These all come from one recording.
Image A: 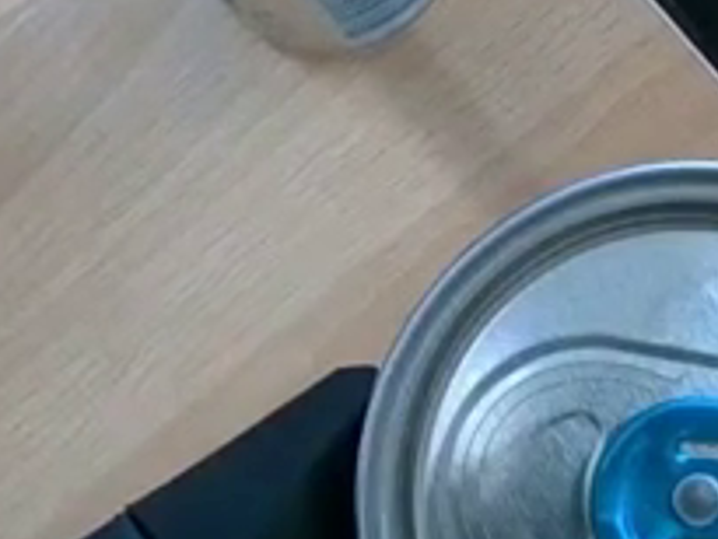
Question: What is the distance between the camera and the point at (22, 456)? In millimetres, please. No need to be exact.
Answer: ~244 millimetres

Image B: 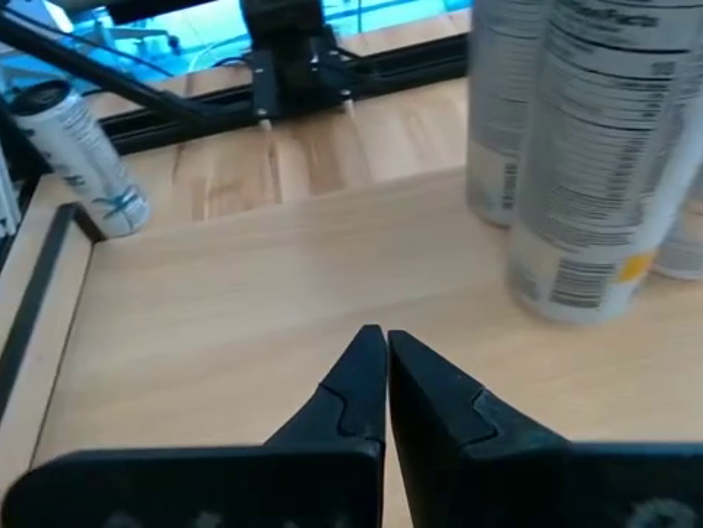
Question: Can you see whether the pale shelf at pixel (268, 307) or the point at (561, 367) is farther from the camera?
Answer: The pale shelf at pixel (268, 307)

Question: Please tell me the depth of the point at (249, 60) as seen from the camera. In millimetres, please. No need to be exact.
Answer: ~707 millimetres

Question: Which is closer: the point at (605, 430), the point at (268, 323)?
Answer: The point at (605, 430)

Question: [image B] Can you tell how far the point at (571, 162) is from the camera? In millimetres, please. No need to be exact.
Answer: ~147 millimetres

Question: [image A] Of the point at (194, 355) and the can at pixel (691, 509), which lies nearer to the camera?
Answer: The can at pixel (691, 509)

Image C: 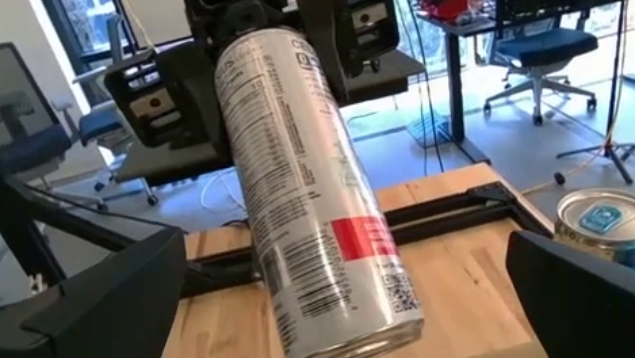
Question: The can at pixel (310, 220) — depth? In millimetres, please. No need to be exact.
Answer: ~172 millimetres

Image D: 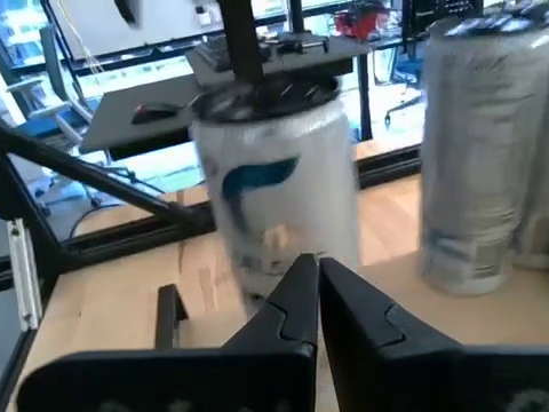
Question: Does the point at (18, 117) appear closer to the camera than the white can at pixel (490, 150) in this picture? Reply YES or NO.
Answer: NO

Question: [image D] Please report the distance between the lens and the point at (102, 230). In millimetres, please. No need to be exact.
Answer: ~647 millimetres

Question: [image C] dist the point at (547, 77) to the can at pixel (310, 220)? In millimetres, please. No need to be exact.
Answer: ~3388 millimetres

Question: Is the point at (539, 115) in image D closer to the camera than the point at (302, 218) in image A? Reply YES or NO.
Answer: YES

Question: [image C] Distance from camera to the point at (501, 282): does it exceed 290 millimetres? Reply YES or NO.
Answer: YES

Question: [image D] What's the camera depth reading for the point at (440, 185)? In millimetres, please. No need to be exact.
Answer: ~201 millimetres

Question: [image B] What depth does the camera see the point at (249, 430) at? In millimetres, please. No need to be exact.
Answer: ~201 millimetres

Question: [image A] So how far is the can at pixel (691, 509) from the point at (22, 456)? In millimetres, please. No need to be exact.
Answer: ~184 millimetres

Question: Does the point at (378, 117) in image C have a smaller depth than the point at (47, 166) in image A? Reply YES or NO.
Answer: NO

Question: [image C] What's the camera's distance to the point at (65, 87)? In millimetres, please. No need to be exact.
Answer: ~3122 millimetres

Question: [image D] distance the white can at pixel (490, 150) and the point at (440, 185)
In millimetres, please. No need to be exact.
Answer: ~33 millimetres

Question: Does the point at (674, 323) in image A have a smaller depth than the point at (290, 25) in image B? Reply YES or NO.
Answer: YES

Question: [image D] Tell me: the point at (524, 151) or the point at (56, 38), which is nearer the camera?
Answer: The point at (524, 151)

